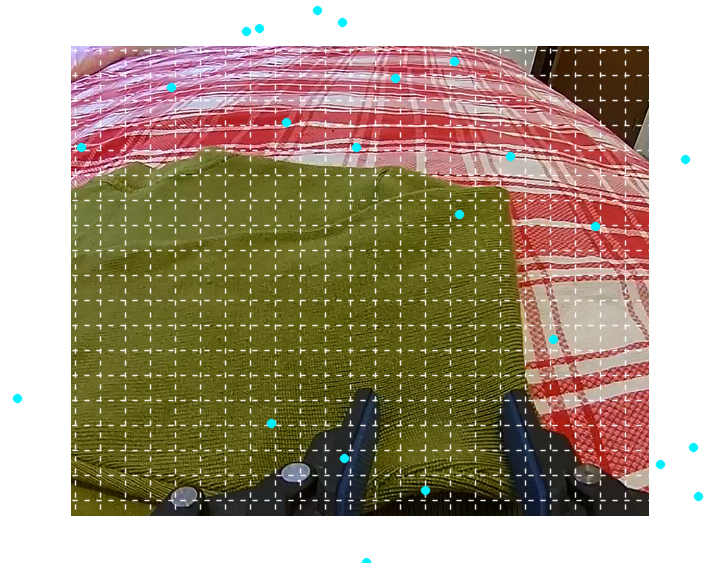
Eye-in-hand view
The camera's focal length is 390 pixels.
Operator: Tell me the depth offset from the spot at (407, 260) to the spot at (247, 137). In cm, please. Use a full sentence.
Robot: Measured from the camera, the spot at (247, 137) sits behind the spot at (407, 260) by 14.6 centimeters.
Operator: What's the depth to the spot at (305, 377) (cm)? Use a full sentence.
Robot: From the lens, the spot at (305, 377) is about 12.3 centimeters away.
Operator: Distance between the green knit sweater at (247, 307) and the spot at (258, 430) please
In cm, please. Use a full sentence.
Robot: Taking depth into account, the green knit sweater at (247, 307) and the spot at (258, 430) are 5.2 centimeters apart.
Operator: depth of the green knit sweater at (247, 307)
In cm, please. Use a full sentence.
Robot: In this image, the depth of the green knit sweater at (247, 307) is roughly 14.6 centimeters.
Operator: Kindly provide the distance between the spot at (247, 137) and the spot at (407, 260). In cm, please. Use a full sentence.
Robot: A straight line from the spot at (247, 137) to the spot at (407, 260) would be 21.8 centimeters long.
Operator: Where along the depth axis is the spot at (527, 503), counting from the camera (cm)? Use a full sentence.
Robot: The spot at (527, 503) appears at a camera distance of 6.8 centimeters.
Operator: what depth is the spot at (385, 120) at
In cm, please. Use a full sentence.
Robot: The depth of the spot at (385, 120) is 34.2 centimeters.
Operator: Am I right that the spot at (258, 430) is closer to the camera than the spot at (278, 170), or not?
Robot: yes
